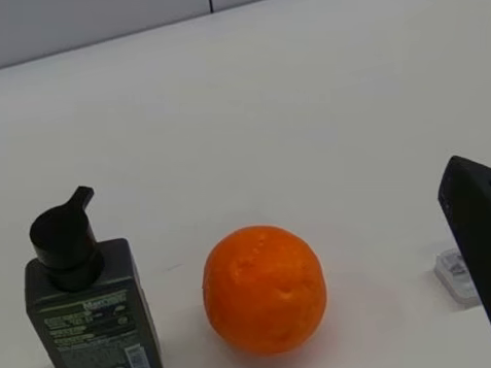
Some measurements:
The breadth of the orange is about 3 in.
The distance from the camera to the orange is 15 in.
